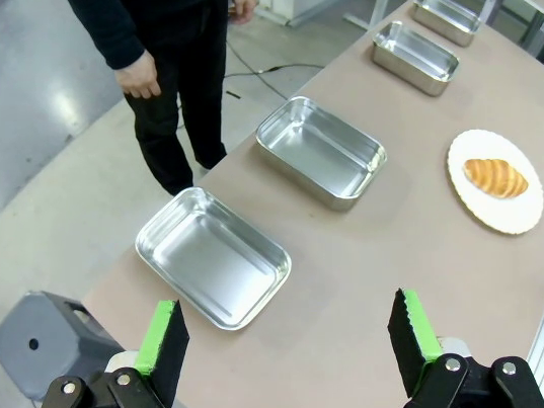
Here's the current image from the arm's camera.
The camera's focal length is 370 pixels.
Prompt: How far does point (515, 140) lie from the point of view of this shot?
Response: approx. 66.4 centimetres

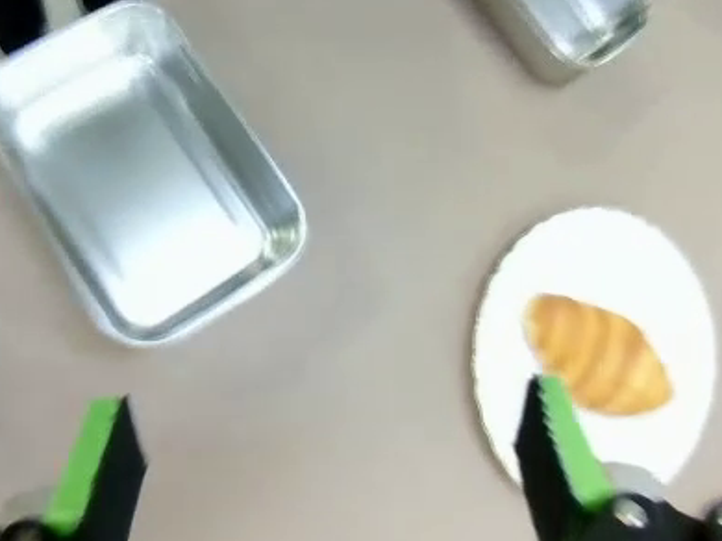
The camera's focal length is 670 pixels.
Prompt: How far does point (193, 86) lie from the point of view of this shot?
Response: approx. 39.1 centimetres

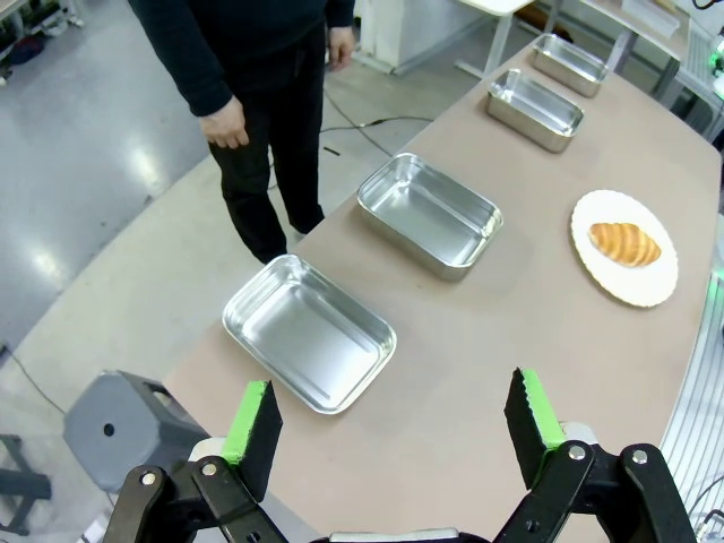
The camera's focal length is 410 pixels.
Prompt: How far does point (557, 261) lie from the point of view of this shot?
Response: approx. 57.4 centimetres

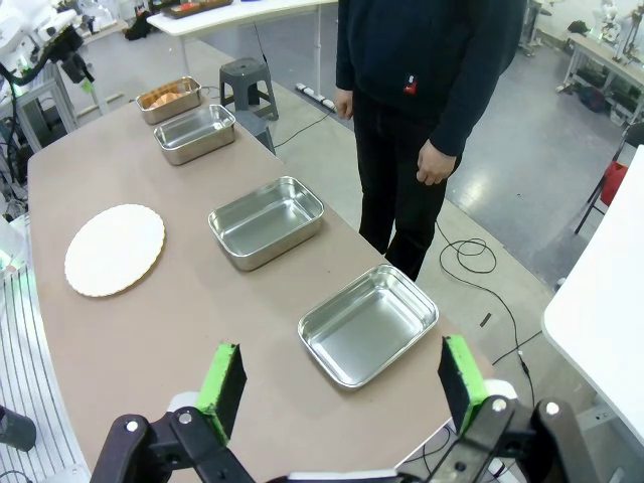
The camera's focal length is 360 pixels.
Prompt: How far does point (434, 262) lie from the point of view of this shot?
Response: approx. 170.1 centimetres

